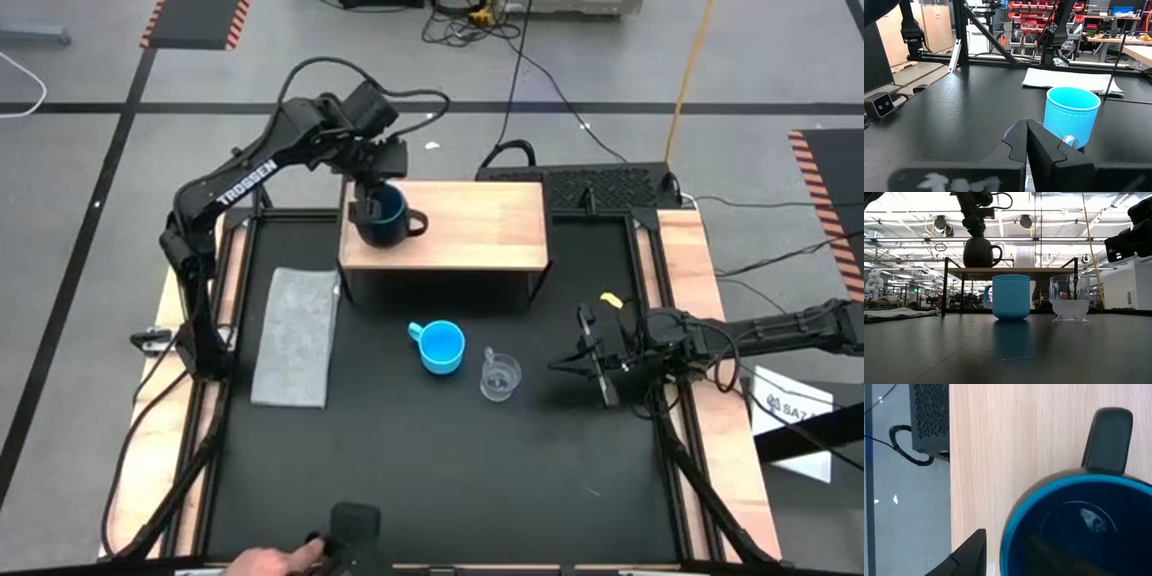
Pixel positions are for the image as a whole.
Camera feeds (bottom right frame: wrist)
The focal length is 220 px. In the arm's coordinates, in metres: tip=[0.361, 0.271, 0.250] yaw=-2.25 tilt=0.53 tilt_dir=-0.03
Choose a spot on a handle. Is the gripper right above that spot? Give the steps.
Handle: at (1109, 437)
Where the gripper would land: (1006, 539)
Error right in the picture ~ 0.051 m
Error up in the picture ~ 0.050 m
Picture right, in the arm's axes = (cos(yaw), sin(yaw)) = (cos(-2.25), sin(-2.25)) = (-0.628, -0.778)
Picture up, in the arm's axes = (-sin(yaw), cos(yaw)) = (0.778, -0.628)
Move = error right * picture right + error up * picture up = 0.051 * (-0.628, -0.778) + 0.050 * (0.778, -0.628) = (0.007, -0.071) m
Goal = tip + move = (0.361, 0.271) + (0.007, -0.071) = (0.368, 0.200) m
Distance to move = sqrt(0.007**2 + (-0.071)**2) = 0.071 m
Lined up (within 0.02 m)? 0.071 >= 0.02, so no
